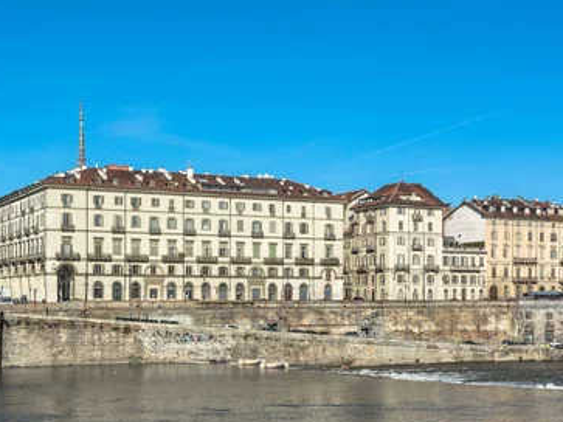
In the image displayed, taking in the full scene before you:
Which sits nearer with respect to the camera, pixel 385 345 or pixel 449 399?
pixel 449 399

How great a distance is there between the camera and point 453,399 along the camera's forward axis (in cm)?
5387

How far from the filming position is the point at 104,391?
53.8 metres

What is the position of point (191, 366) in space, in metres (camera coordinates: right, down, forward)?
(-6.92, 11.99, 70.67)

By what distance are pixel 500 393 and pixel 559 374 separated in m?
15.4

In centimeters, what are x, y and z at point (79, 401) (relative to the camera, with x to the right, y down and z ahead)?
(-1091, 1029, 4955)

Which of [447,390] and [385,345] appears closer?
[447,390]

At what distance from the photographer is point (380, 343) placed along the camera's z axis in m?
78.1

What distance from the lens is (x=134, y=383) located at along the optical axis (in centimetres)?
5811

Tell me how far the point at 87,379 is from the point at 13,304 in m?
19.6

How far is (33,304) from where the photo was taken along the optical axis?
7817cm

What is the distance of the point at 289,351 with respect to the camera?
75152 mm

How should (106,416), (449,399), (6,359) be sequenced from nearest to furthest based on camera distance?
1. (106,416)
2. (449,399)
3. (6,359)

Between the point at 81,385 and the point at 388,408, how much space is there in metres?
19.5

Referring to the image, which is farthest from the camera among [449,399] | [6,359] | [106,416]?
[6,359]

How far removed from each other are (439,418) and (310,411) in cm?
643

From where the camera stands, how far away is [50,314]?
73.3m

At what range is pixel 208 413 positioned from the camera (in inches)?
1799

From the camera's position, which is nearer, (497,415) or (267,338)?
(497,415)

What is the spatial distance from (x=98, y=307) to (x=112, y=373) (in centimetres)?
1461

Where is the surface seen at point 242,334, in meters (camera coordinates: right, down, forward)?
(-3.14, 9.99, 74.59)

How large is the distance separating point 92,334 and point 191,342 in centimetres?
800

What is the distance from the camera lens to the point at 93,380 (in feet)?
195
